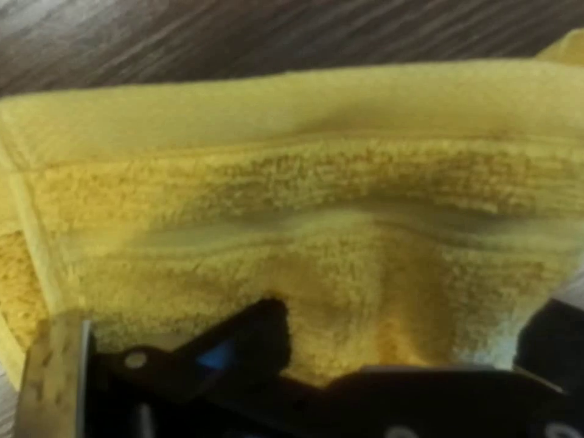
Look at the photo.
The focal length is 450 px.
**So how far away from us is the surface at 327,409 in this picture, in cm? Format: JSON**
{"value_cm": 7.7}

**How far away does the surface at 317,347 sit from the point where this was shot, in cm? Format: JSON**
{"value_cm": 14.0}

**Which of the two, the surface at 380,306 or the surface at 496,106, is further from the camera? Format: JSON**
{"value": "surface at 380,306"}

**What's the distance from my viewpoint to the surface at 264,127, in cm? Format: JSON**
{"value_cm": 11.7}

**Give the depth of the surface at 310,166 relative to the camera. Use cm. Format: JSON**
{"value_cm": 12.1}

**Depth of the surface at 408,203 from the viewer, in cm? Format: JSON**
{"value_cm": 12.5}

